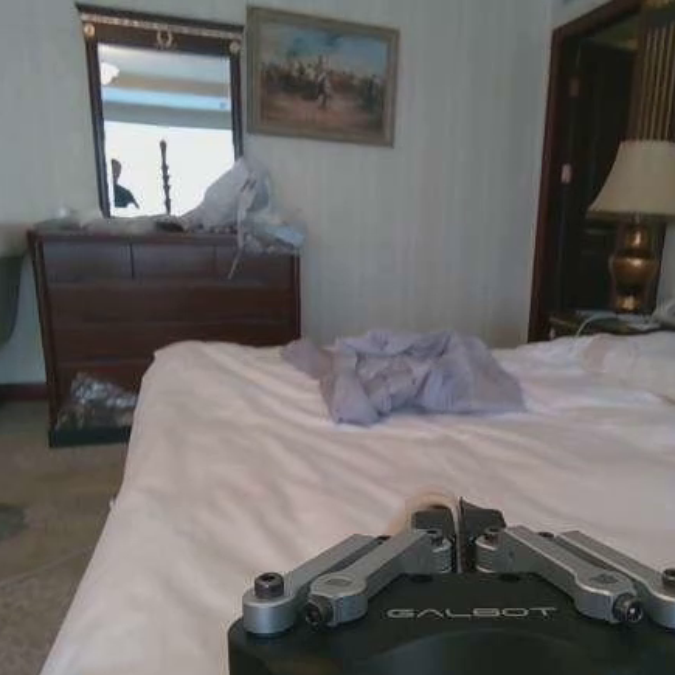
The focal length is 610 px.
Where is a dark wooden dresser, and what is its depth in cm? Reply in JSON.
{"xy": [118, 295], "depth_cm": 274.2}
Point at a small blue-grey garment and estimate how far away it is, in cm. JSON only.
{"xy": [377, 373], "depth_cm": 114.0}
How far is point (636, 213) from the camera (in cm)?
249.2
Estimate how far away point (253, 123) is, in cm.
319.3
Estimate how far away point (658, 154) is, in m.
2.46
